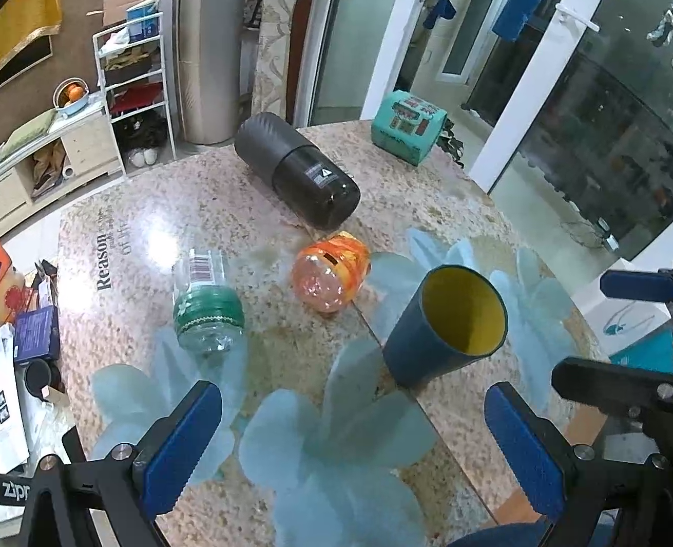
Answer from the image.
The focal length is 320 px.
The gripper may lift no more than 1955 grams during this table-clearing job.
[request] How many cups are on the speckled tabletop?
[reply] One cup
[request] What distance is the spot at pixel (104, 217) from the camera at? Roughly is fine. Tell me briefly.
[reply] Depth: 35cm.
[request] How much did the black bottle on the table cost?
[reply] The photo can't tell us what the black bottle cost.
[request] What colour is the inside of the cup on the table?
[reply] The inside of the cup is yellow.
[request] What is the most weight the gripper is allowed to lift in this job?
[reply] The gripper may lift at most 1955 grams.
[request] The spot at pixel (218, 225) is how far from the dark blue cup @ (430, 342)? Roughly is fine. Tell me briefly.
[reply] About 29cm.
[request] Estimate the distance from the camera to the spot at pixel (327, 538). Roughly is fine. Answer in a sentence.
[reply] It's about 20cm away.
[request] Which sits further from the lens, the dark blue cup @ (430, 342) or the spot at pixel (282, 105)? Answer in a sentence.
[reply] My answer is the spot at pixel (282, 105).
